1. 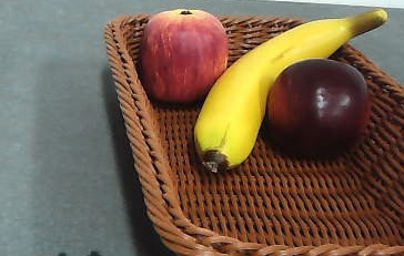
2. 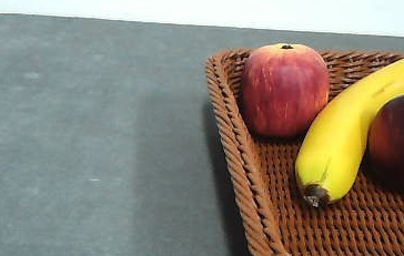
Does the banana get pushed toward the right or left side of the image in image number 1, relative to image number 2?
left
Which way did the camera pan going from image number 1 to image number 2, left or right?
left
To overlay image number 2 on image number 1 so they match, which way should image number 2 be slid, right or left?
left
